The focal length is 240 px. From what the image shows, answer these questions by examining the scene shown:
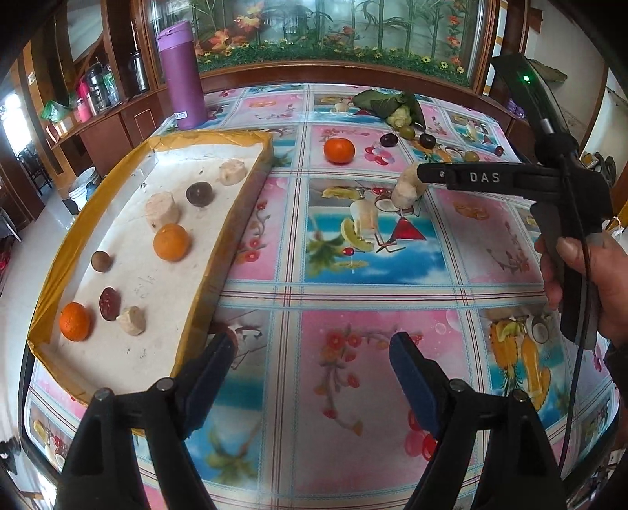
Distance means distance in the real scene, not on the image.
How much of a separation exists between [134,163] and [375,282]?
1.028 ft

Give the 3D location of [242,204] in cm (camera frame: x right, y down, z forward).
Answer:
(-5.3, -5.2, 18.1)

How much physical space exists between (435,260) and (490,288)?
6.2 centimetres

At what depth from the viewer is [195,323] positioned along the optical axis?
0.420 feet

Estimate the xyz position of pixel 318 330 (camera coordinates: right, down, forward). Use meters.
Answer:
(0.005, 0.040, 0.158)

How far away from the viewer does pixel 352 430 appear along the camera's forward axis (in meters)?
0.12

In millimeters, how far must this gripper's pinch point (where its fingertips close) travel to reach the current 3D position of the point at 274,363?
36

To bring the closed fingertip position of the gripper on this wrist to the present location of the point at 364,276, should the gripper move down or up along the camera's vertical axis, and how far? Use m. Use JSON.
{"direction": "up", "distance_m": 0.030}

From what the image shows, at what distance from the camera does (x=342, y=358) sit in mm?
147

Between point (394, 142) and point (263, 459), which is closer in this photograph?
point (263, 459)

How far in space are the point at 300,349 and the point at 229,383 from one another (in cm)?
5.2

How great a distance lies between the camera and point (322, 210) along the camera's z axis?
0.22 metres

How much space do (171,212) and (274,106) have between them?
1.061ft

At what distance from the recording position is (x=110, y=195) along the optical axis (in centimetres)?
20.0

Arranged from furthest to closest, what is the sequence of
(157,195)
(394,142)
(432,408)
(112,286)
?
(394,142)
(157,195)
(112,286)
(432,408)

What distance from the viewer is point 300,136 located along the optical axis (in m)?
0.30

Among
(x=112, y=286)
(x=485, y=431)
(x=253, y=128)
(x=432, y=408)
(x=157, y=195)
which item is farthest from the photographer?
(x=253, y=128)

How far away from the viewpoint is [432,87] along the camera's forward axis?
0.86m

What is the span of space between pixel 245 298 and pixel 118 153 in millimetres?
1554

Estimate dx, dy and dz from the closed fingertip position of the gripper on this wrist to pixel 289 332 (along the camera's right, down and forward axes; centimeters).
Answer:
(-1.4, 0.6, 2.6)

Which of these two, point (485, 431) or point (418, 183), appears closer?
point (485, 431)

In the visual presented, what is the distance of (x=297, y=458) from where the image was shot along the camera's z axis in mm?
110

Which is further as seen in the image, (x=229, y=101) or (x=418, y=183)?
(x=229, y=101)

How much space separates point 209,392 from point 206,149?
0.916 feet

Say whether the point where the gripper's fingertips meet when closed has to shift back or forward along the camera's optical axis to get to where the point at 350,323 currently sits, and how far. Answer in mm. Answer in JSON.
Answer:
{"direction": "forward", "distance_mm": 30}

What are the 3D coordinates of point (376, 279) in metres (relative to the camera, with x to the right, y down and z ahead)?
(0.051, 0.007, 0.179)

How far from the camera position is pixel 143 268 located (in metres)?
0.18
